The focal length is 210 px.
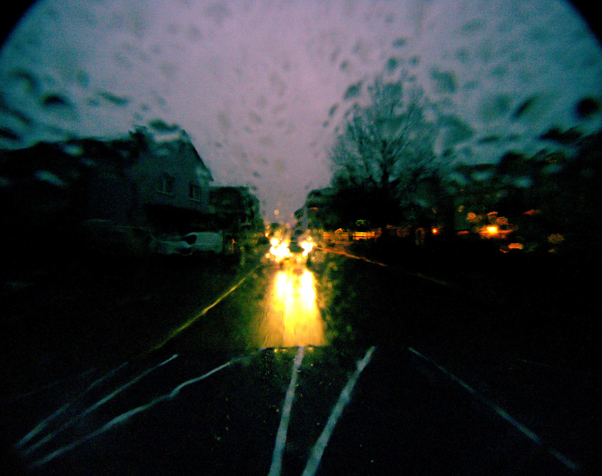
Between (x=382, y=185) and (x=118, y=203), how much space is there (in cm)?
1534

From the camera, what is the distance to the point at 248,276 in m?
9.34

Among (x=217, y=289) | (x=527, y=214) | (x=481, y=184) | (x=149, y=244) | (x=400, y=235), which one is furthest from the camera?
(x=481, y=184)

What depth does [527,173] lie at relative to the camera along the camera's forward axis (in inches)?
911

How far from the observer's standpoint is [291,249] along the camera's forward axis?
12.3m

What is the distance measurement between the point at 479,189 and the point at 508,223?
7.23 meters

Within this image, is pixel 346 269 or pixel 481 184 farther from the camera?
pixel 481 184

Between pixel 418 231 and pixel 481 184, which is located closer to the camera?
pixel 418 231

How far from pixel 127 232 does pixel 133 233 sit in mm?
267

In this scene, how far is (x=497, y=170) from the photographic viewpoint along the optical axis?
101ft

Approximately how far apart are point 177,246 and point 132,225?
4.55 metres

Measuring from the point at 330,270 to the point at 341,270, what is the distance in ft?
1.80

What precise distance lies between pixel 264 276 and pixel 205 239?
5249 millimetres

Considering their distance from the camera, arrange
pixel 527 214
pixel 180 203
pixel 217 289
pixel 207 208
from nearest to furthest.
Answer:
pixel 217 289
pixel 180 203
pixel 207 208
pixel 527 214

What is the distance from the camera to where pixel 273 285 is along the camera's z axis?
755 centimetres

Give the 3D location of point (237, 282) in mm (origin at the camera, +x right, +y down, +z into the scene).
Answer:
(-2478, 1598, 8065)

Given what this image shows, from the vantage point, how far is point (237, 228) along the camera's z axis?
27565 mm

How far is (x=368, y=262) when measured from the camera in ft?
41.7

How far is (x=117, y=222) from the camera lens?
12.3 metres

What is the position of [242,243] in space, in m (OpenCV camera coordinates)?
(-8.24, 0.47, 29.35)

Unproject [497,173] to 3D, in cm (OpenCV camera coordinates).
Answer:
(2848, -973, 3081)

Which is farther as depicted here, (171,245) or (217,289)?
(171,245)

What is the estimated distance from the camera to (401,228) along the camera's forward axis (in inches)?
643
